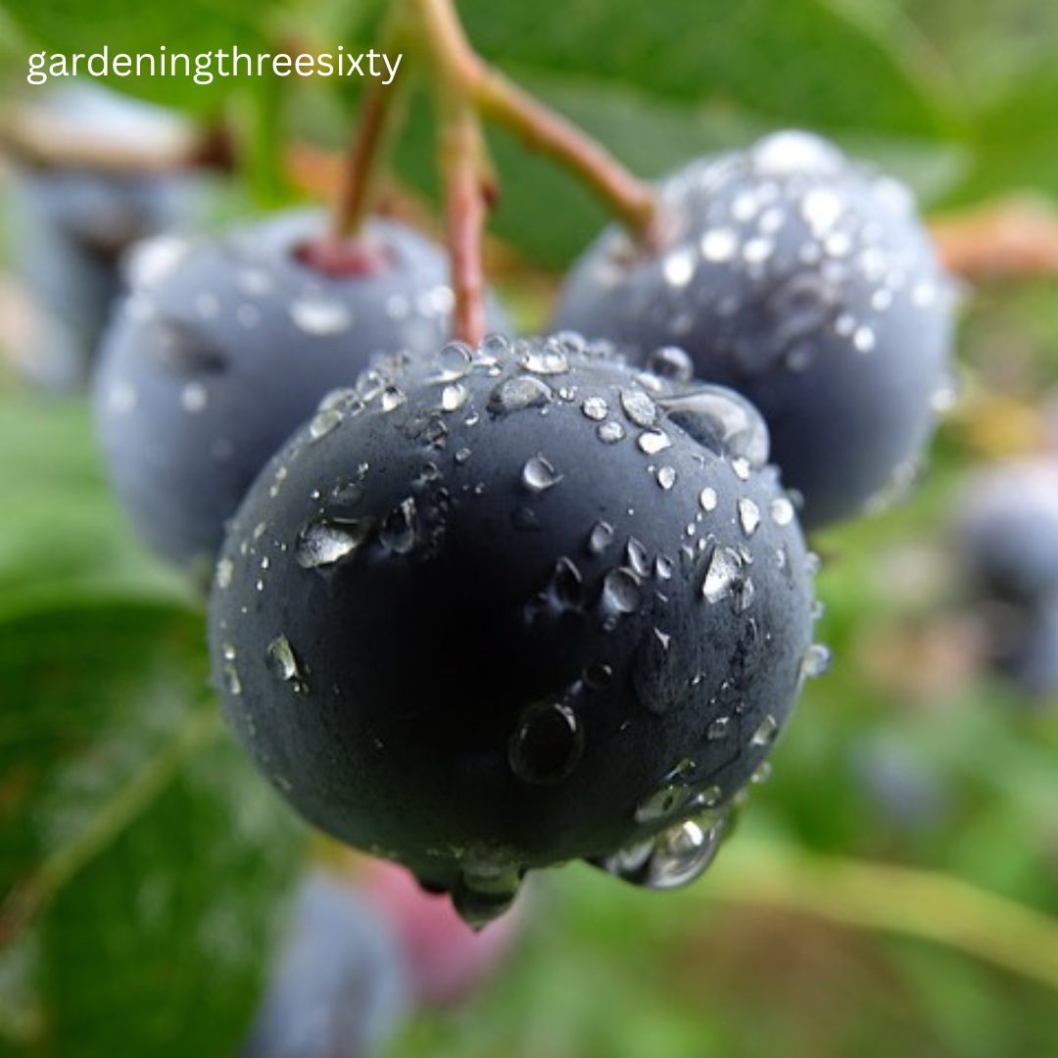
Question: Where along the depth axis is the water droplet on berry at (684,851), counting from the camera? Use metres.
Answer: 0.059 metres

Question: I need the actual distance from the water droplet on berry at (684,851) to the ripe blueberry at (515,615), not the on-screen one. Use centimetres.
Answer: 0.9 centimetres

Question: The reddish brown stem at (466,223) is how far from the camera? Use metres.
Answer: 0.065 metres

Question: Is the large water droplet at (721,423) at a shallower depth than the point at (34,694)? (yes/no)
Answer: Yes

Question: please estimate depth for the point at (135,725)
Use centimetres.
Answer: 8.4 centimetres

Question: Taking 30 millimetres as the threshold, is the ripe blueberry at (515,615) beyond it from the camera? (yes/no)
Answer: Yes

